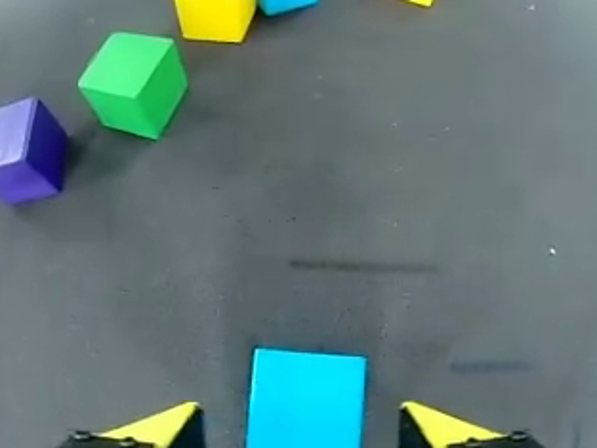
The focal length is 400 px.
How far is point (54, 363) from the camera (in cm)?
12.4
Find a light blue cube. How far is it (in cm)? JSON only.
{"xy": [306, 397], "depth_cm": 10.2}
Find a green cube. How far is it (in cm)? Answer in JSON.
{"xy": [136, 79], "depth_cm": 12.3}
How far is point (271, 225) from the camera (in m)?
0.14
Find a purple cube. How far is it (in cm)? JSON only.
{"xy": [21, 140], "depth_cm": 11.4}
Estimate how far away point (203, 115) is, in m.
0.15
